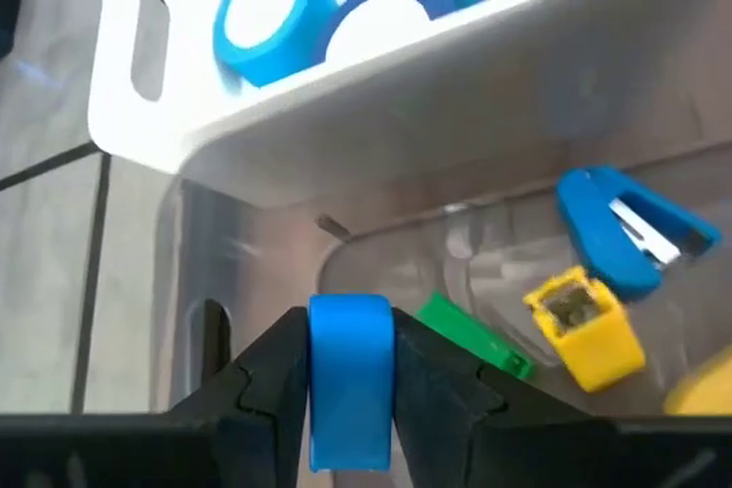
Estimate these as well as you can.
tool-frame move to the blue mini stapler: Right: 8.5 centimetres, up: 1.7 centimetres and forward: 2.5 centimetres.
